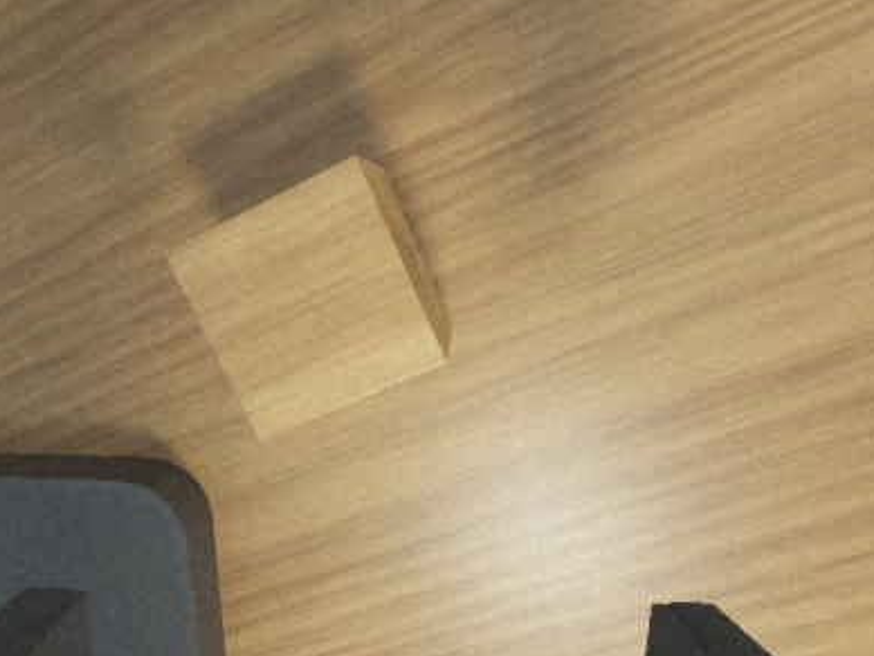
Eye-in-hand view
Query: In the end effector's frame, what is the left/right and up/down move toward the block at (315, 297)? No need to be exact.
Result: left: 14 millimetres, up: 53 millimetres
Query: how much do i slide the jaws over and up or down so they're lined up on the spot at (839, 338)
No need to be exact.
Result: right: 144 millimetres, up: 38 millimetres
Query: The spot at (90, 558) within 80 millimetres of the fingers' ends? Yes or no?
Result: no
